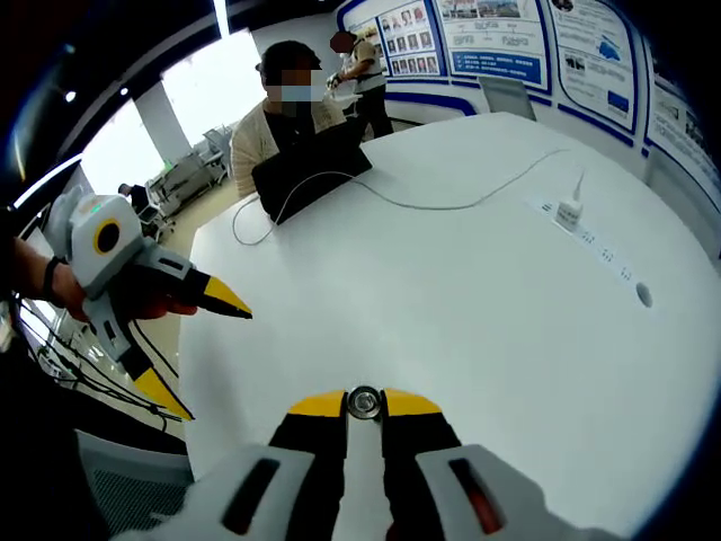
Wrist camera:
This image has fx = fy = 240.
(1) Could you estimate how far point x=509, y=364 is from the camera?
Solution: 17.1 cm
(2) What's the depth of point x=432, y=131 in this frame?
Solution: 55.6 cm
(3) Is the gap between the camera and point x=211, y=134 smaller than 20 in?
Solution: no
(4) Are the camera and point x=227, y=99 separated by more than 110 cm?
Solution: yes
